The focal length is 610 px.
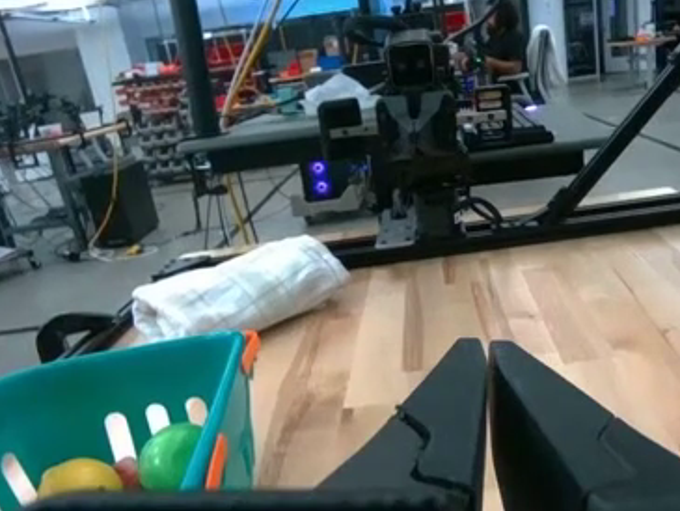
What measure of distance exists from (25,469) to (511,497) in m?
0.403

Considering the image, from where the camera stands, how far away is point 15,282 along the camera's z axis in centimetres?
346.7

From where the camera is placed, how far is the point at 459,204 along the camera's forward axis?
29.74 inches

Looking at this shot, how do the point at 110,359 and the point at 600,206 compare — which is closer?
the point at 110,359

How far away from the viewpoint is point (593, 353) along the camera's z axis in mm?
470

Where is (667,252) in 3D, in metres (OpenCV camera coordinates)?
(0.359, -0.003, 0.617)

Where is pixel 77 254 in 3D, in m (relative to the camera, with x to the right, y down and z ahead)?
(-1.506, -0.005, 3.769)

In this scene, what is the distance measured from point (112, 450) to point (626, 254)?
527mm

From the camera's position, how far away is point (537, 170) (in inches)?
30.65

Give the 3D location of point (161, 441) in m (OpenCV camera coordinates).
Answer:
(-0.110, 0.116, 0.396)

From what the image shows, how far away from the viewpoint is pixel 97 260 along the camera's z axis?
3566 millimetres

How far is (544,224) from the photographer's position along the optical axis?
0.718 meters

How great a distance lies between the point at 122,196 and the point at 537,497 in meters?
4.040

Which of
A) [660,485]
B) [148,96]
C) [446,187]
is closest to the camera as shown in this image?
[660,485]

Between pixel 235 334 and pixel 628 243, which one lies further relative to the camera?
pixel 628 243

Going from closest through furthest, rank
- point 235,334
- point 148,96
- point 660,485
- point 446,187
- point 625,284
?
point 660,485
point 235,334
point 625,284
point 446,187
point 148,96

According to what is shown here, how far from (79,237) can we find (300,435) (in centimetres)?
375.2

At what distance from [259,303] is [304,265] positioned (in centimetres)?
6.5

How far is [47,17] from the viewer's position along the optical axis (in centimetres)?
469.9

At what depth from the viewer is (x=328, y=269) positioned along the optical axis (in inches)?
26.49

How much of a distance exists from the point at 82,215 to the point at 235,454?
12.868ft

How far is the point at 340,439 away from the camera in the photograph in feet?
1.456

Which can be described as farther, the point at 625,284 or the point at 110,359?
the point at 625,284
